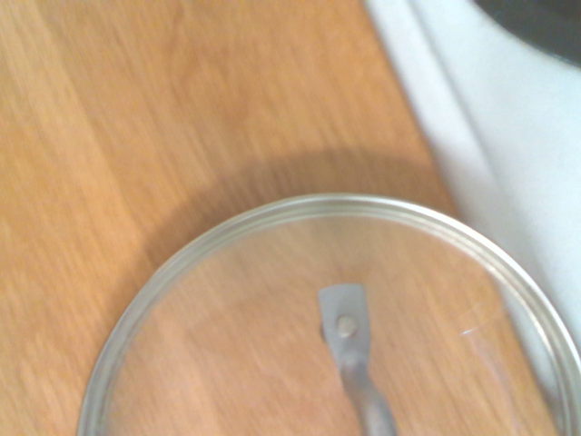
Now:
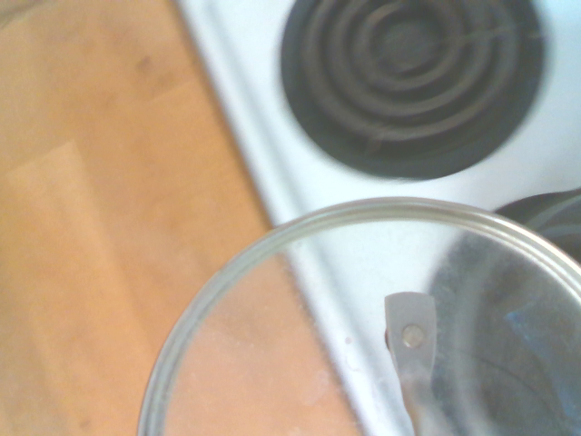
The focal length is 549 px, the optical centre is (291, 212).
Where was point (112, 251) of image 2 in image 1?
[110, 160]
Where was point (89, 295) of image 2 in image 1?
[61, 245]
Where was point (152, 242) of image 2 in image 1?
[194, 149]
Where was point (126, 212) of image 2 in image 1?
[140, 85]
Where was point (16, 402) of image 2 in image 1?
out of view
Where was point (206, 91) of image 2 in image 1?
out of view
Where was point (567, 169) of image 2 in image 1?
out of view
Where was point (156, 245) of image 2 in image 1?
[201, 156]
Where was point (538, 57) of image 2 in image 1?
out of view
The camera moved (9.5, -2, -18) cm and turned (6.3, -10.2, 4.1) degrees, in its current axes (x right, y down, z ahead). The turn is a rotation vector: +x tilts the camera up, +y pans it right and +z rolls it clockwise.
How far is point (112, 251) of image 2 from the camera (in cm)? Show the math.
Match in image 1: (110, 160)
Lens distortion: small
Corrected for the turn = (110, 160) rotated by (-6.3, 10.2, -4.1) degrees = (213, 231)
Parallax in x = 213 − 112 = 101 px
Pixels from centre = 213 − 291 = -78 px
Depth = (focal length × move right − pixels from centre × move ahead) ÷ parallax = (549 × 9.5 − (-78) × (-18)) ÷ 101 = (5215.5 − 1404) ÷ 101 = 3811.5 ÷ 101 = 37.7 cm
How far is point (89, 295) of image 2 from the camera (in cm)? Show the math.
Match in image 1: (61, 245)
Lens distortion: small
Corrected for the turn = (61, 245) rotated by (-6.3, 10.2, -4.1) degrees = (172, 315)
Parallax in x = 172 − 89 = 83 px
Pixels from centre = 172 − 291 = -119 px
Depth = (focal length × move right − pixels from centre × move ahead) ÷ parallax = (549 × 9.5 − (-119) × (-18)) ÷ 83 = (5215.5 − 2142) ÷ 83 = 3073.5 ÷ 83 = 37.0 cm
